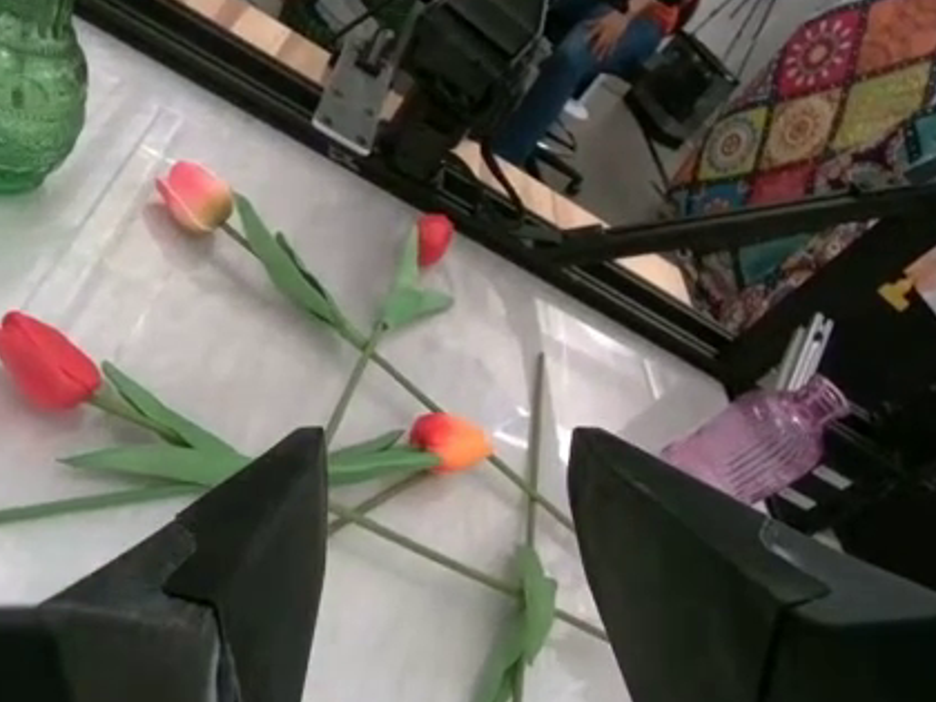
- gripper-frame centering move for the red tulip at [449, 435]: 2 centimetres to the right, 12 centimetres down
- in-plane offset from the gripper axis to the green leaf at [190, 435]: 10 centimetres to the left, 10 centimetres down
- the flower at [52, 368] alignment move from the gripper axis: 14 centimetres to the left, 5 centimetres down
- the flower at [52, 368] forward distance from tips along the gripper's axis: 17 centimetres
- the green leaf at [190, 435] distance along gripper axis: 19 centimetres
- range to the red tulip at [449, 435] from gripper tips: 28 centimetres
